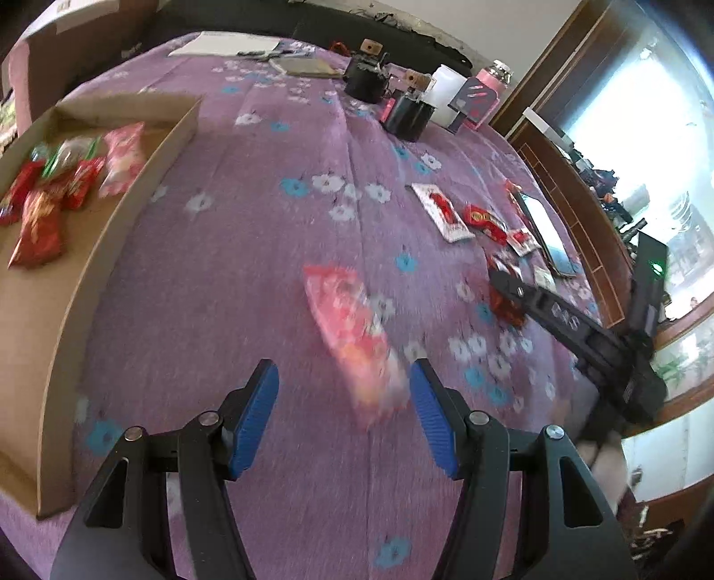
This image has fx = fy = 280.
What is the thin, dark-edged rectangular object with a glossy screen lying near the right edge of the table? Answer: It is a smartphone.
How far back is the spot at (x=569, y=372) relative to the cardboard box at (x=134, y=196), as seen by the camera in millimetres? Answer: about 113 millimetres
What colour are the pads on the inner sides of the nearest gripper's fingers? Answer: The pads are blue.
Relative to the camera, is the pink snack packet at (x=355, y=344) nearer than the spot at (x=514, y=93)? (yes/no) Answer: yes
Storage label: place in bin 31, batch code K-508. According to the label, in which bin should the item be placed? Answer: The item should be placed in bin 31.
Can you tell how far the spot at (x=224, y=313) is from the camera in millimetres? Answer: about 138 millimetres
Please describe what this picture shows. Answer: A robotic gripper is positioned above a packet on a table covered with a floral cloth, with an open box of snack packets to the left and various items in the background.
